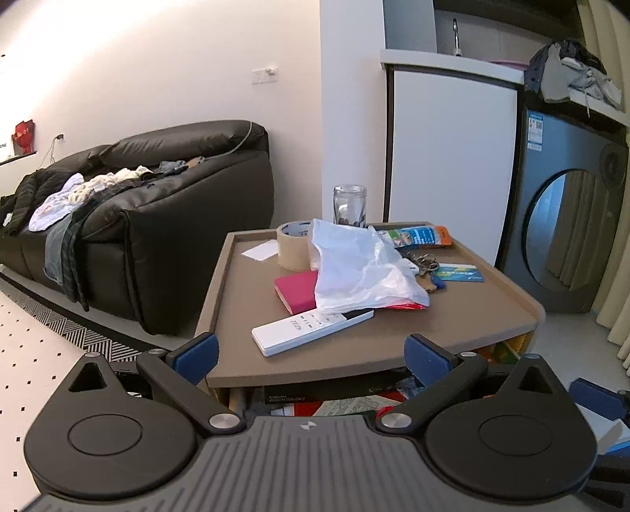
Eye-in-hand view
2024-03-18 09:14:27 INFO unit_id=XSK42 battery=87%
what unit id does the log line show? the unit id is XSK42.
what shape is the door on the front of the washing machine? it's round.
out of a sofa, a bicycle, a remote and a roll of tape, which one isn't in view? bicycle
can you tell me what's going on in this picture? a gripper with blue pads is facing a small brown table cluttered with odds and ends, with a black sofa covered in clothes and a washing machine behind it.
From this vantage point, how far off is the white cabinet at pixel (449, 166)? It's roughly 36.1 inches from the lens.
